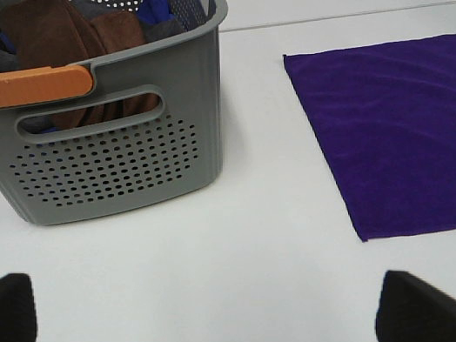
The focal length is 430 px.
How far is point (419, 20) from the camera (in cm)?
66.4
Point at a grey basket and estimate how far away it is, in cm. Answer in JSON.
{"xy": [117, 165], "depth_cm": 40.8}
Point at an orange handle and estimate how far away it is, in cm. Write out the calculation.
Position in the image: (37, 84)
Opposite edges: (9, 72), (12, 105)
Apparent size = √((12 − 9)² + (105 − 72)²) = 33 px
Physical size ≈ 2.3 cm
Depth = focal length × physical size ÷ apparent size = 430 × 2.3 ÷ 33 = 30.0 cm
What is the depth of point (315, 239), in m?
0.42
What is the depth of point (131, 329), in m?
0.38
